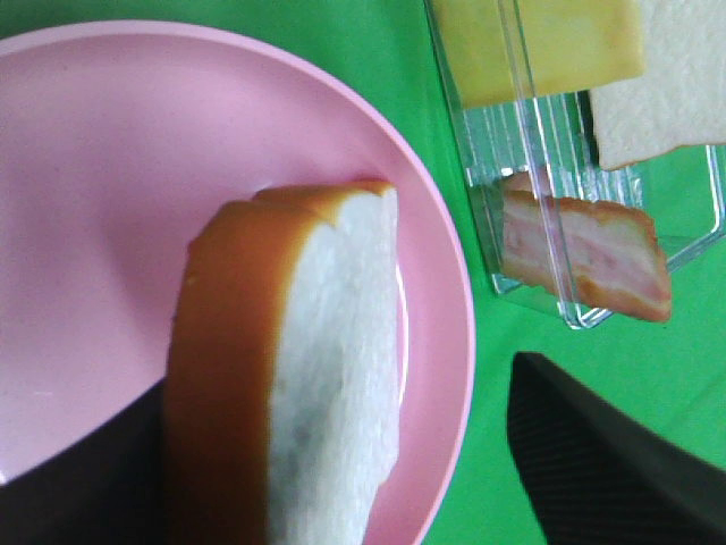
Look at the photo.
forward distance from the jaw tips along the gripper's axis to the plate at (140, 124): 6.8 cm.
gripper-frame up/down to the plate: 4.7 cm up.
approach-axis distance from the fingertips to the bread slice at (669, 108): 17.3 cm.
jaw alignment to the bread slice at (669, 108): 15.0 cm right, then 3.9 cm up.
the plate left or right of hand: Left.
